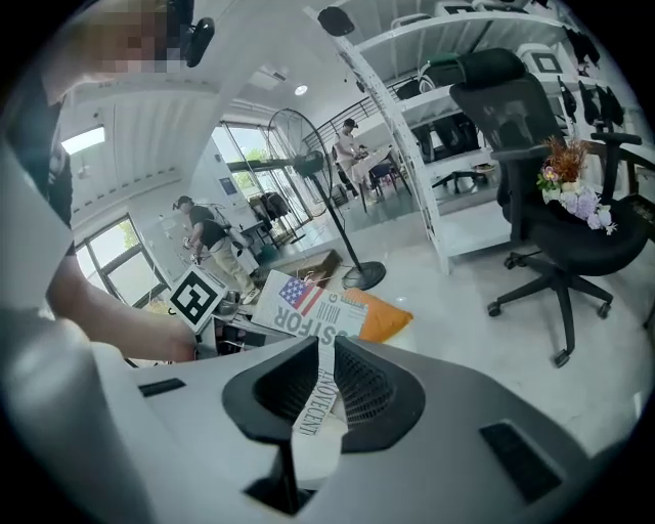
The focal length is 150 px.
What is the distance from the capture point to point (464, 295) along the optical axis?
2.284 ft

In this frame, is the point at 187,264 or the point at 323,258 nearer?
the point at 323,258

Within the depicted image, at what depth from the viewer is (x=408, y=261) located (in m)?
1.263

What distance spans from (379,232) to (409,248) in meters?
0.358

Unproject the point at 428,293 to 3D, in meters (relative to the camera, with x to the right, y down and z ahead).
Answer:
(0.660, 0.217, 0.870)

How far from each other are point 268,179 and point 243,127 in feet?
7.550

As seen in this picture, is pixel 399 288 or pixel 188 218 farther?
pixel 188 218

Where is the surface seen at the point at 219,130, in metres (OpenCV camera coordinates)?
(-3.197, -3.905, 3.289)

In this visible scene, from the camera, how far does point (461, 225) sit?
0.937 meters

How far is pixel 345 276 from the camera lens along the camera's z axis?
1.506 m

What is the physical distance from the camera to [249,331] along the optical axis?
18.7 centimetres

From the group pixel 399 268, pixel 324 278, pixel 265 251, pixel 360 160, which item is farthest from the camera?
pixel 265 251

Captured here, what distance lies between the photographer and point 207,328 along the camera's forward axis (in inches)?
6.11

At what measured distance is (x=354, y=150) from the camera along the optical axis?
2.502 m

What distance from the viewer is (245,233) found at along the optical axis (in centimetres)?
300.2

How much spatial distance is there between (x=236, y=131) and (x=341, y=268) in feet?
19.056

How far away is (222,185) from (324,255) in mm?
3183
